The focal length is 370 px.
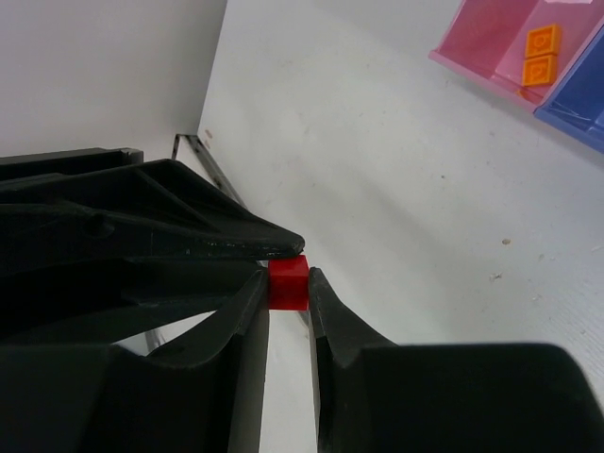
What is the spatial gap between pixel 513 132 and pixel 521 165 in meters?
0.024

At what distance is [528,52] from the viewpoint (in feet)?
0.773

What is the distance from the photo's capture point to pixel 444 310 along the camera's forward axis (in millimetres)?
311

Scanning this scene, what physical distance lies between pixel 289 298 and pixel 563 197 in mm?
201

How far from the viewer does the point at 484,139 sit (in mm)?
274

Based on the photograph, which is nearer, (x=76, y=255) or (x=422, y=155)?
(x=76, y=255)

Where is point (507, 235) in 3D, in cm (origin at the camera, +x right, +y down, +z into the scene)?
(14.6, 0.5, 26.7)

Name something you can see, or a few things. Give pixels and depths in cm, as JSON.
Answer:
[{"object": "red brick", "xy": [288, 284], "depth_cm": 14.2}]

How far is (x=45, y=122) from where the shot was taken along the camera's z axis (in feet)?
1.988

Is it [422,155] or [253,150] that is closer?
[422,155]

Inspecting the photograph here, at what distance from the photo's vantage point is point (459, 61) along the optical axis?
0.220 m

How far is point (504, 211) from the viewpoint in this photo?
26.7 cm

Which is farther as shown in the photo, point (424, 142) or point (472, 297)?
point (424, 142)

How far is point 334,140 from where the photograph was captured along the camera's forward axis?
0.399 meters

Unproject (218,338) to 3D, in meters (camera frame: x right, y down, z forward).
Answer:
(-0.019, 0.024, 0.081)

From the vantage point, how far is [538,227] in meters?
0.250

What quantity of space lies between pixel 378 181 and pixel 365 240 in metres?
0.060

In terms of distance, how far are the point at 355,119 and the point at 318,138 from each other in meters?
0.058
